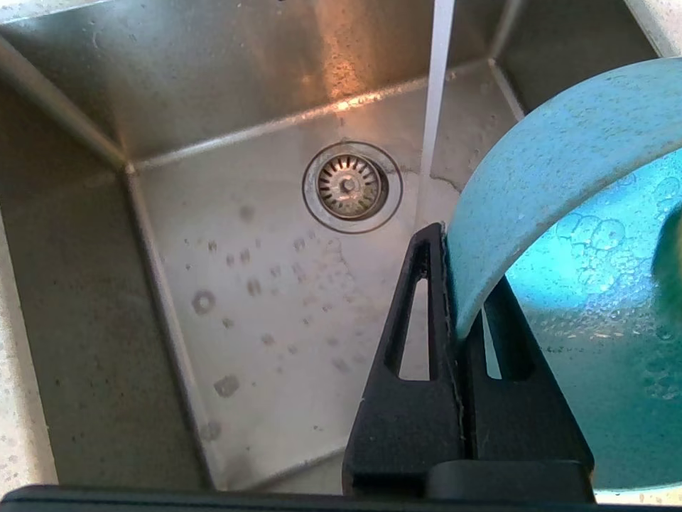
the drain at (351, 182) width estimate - 11.5 centimeters
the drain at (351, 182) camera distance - 54.2 centimeters
